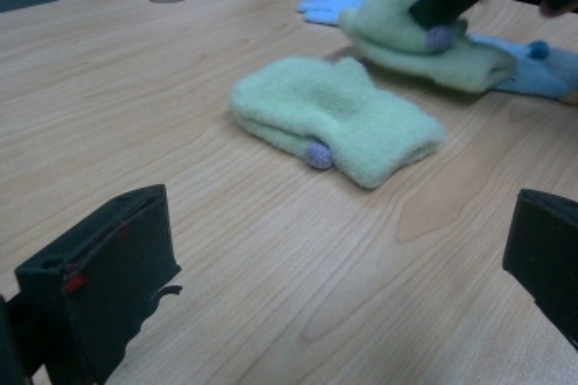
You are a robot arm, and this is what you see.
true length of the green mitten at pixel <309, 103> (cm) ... 10.9
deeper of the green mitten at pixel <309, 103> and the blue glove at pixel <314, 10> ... blue glove
